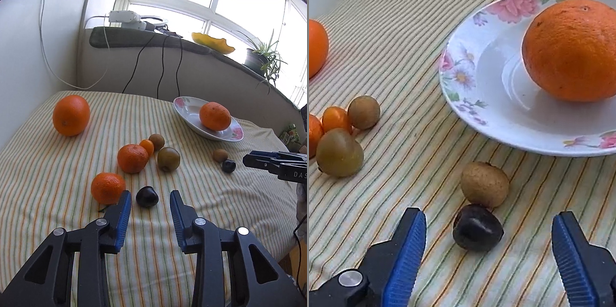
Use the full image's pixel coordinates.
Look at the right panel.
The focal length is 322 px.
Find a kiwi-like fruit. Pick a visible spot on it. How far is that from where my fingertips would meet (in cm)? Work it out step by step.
Where the fingertips would meet: at (488, 224), depth ≈ 12.9 cm
Kiwi-like fruit: at (484, 183), depth ≈ 16.3 cm
Forward = object depth - fingertip depth = 16.3 - 12.9 = 3.4 cm
Right of the fingertips ≈ -0.1 cm
Down from the fingertips ≈ -1.2 cm
Distance = √(forward² + right² + down²) = √(3.4² + (-0.1)² + (-1.2)²) = 3.6 cm
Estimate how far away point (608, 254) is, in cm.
8.3
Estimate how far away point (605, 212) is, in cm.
16.2
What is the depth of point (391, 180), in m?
0.204
